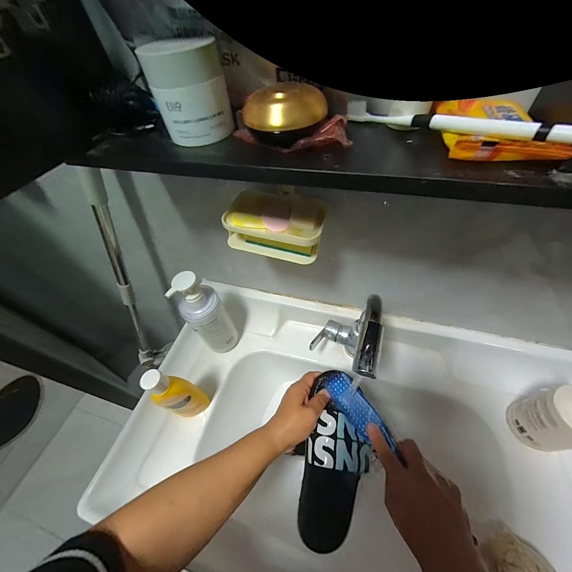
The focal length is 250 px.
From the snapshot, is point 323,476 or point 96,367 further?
point 96,367

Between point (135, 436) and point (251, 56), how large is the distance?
626 millimetres

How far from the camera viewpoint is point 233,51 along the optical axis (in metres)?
0.248

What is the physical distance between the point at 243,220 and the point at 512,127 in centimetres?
27.2

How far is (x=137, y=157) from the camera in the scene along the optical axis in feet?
0.956

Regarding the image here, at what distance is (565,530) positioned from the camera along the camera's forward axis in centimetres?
38.8

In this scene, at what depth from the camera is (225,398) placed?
0.553 metres

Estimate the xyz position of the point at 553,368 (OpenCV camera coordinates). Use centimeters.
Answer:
(50.5, 15.6, 47.1)

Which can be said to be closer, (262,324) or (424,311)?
(424,311)

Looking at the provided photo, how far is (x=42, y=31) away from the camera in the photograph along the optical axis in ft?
0.779

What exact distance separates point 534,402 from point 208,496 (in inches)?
19.84

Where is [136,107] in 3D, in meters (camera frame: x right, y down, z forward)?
(-0.164, -0.196, 0.275)

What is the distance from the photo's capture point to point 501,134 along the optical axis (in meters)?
0.185

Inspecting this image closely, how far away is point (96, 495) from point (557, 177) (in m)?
0.723

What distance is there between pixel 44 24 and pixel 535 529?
92.7 cm

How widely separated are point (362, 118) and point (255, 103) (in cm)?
10.9

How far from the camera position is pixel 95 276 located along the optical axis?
1020mm

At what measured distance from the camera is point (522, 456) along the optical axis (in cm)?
45.5

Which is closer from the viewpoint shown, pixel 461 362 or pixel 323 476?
pixel 323 476

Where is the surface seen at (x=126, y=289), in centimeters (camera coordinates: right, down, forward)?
(-40.2, 0.8, 62.8)

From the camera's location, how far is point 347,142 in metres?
0.211
